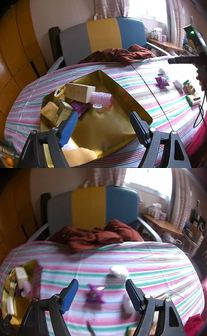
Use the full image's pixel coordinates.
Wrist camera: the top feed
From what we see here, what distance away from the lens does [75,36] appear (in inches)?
33.00

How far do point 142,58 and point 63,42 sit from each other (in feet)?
3.058

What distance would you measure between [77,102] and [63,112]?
55 millimetres

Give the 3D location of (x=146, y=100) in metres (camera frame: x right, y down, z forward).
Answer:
(0.146, 0.053, 0.247)

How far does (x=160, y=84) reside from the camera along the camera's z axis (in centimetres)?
28.5

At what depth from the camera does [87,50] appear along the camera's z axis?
0.924 metres

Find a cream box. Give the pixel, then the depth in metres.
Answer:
(78,92), 0.248 metres

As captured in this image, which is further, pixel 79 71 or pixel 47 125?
pixel 79 71

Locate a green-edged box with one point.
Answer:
[193,101]

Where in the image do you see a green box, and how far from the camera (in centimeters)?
[63,112], 21.0 centimeters

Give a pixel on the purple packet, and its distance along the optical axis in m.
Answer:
[162,82], 0.278 m

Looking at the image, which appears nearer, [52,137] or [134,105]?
[52,137]

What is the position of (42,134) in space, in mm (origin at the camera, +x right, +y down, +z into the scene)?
(-67, 52, 57)

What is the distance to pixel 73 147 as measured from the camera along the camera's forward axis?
14.7cm

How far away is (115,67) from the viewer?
0.436 metres

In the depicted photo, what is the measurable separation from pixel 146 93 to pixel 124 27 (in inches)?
36.61

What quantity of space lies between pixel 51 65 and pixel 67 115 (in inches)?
55.27

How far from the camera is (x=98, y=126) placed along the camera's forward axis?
0.208 metres

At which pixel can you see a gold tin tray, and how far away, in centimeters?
(136, 103), 19.2 centimeters

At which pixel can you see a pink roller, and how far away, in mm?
(101, 99), 244 mm

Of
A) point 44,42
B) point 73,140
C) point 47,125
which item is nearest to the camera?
point 73,140

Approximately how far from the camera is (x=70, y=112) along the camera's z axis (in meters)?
0.229

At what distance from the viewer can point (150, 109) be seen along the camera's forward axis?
218 millimetres
